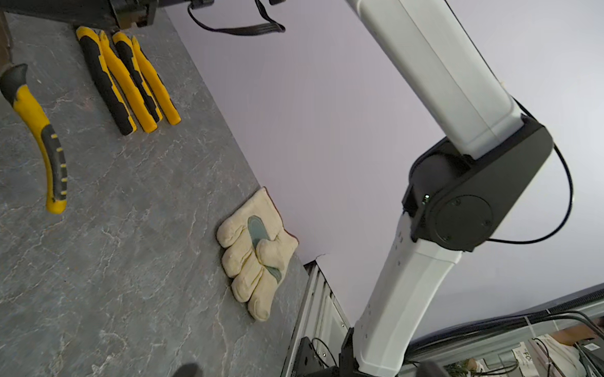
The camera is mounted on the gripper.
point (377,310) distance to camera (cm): 37.1
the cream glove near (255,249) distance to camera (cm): 54.5
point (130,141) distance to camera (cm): 41.0
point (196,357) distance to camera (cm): 36.4
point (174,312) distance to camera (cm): 36.3
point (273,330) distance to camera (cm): 51.5
